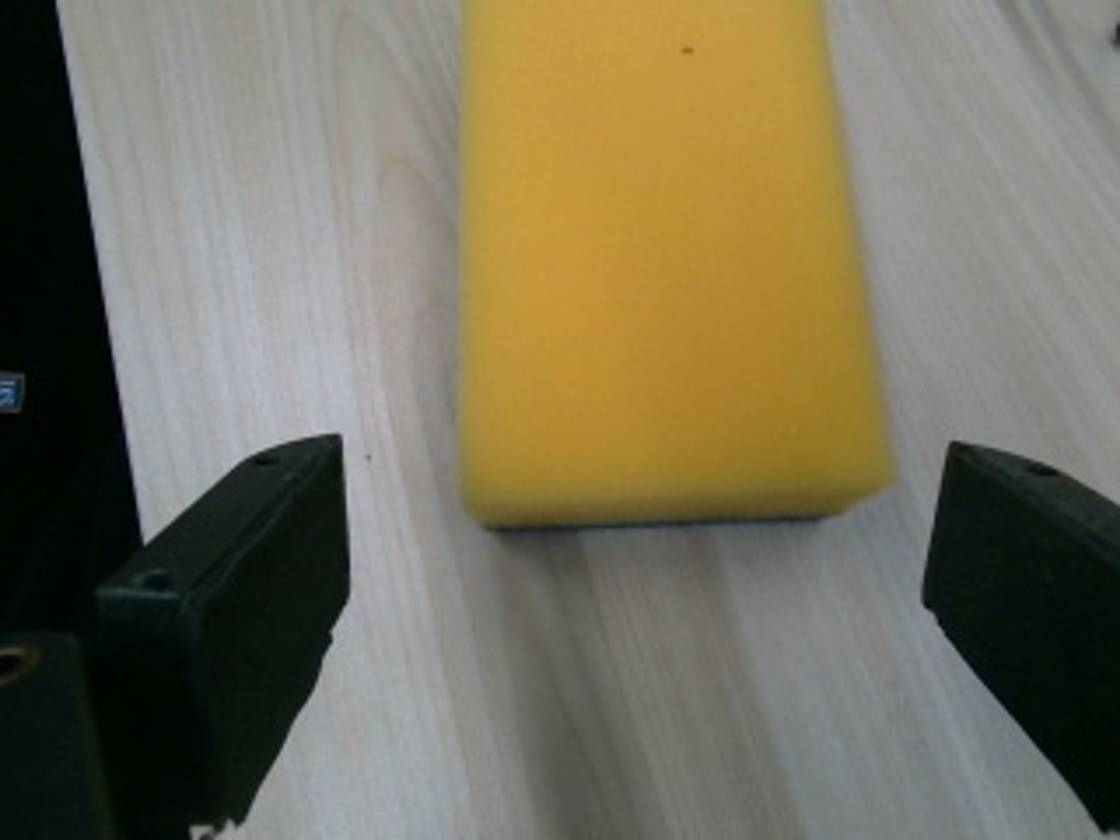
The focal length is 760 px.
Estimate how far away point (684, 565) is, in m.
0.150
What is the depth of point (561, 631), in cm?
14.8
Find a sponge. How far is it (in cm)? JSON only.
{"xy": [670, 246], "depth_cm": 13.1}
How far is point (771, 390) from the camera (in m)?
0.124
